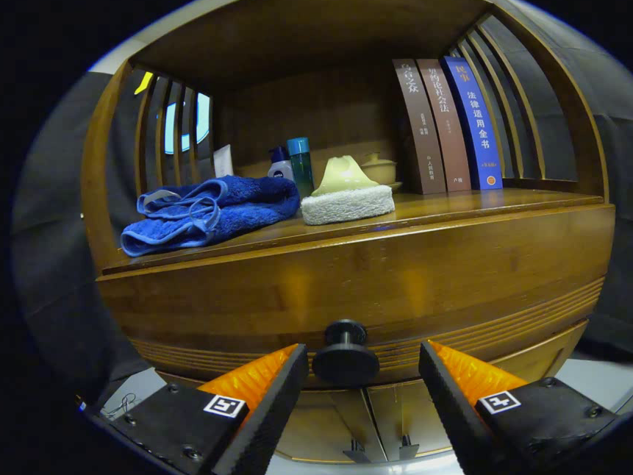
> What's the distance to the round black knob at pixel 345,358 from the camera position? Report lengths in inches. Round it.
4
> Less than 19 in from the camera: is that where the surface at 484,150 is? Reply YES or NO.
YES
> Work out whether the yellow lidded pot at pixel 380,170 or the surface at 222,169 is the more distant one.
surface at 222,169
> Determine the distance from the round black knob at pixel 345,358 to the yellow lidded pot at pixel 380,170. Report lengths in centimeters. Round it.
33
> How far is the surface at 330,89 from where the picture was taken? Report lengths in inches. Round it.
17
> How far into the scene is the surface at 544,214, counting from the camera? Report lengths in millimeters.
101
